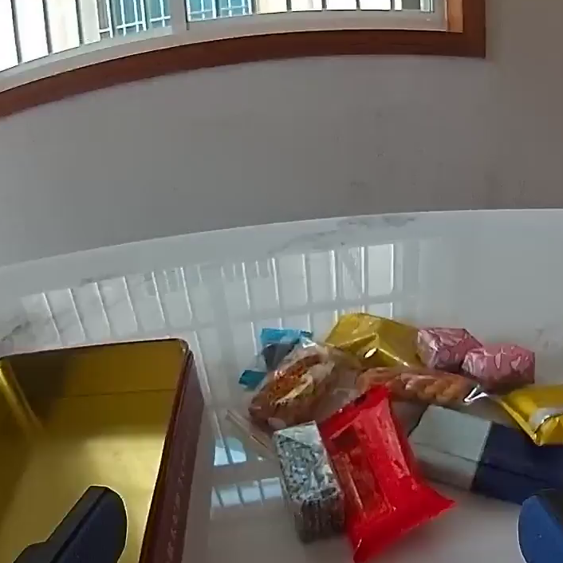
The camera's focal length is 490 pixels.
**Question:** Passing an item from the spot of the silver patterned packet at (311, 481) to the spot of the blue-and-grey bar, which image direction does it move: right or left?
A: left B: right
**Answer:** B

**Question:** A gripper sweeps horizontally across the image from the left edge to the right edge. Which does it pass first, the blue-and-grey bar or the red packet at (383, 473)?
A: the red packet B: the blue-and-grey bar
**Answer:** A

